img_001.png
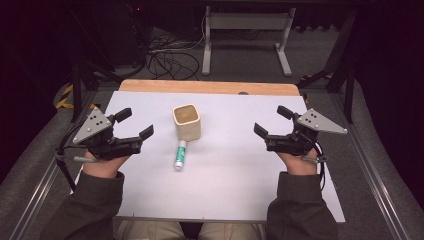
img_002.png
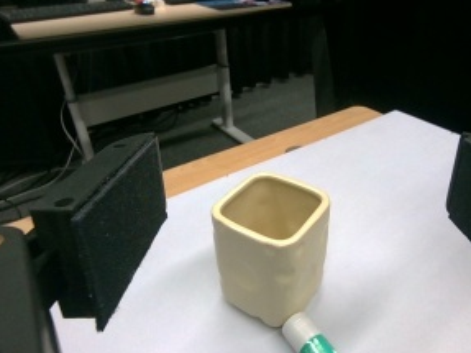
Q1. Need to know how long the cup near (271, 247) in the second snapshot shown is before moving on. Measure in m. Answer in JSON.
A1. {"result_m": 0.134}

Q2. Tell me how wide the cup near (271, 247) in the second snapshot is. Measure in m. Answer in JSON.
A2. {"result_m": 0.095}

